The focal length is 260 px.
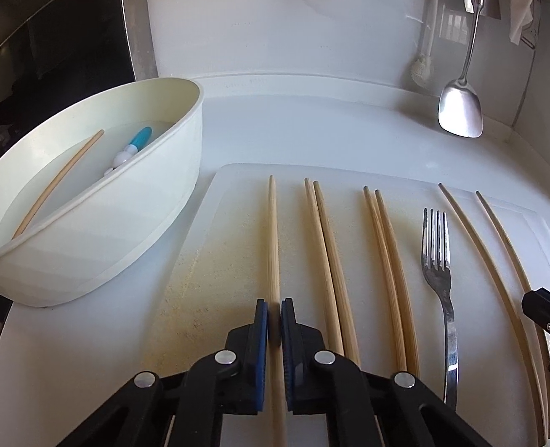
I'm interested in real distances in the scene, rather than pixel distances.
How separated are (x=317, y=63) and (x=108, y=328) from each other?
0.45m

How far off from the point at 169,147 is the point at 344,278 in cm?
12.7

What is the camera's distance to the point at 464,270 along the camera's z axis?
14.4cm

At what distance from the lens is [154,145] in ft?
0.41

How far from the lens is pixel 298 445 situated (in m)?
0.08

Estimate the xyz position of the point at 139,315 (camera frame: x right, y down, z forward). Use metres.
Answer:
(-0.083, 0.055, 0.135)

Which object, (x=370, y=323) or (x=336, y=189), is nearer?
(x=370, y=323)

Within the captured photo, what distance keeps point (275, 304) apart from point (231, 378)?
0.06 metres

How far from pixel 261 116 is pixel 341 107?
0.13 meters

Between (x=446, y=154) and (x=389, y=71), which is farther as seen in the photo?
(x=389, y=71)

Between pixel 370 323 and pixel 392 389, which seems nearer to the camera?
pixel 392 389

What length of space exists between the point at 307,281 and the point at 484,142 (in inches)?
18.50

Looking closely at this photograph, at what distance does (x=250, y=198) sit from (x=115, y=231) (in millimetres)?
101

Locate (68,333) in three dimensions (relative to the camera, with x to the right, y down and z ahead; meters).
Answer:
(-0.141, 0.071, 0.121)

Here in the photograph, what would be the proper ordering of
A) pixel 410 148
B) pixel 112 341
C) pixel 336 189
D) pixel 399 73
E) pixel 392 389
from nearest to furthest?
pixel 392 389 < pixel 112 341 < pixel 336 189 < pixel 410 148 < pixel 399 73

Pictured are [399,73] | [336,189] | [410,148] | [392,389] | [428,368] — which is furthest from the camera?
[399,73]

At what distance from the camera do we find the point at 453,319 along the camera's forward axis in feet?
0.39

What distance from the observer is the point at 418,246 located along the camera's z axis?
159 mm

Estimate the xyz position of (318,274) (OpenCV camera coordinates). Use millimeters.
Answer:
(25, 29, 146)

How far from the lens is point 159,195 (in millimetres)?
148

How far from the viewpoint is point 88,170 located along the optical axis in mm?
219

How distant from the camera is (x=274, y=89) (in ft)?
1.33

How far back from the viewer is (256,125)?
30.9 centimetres
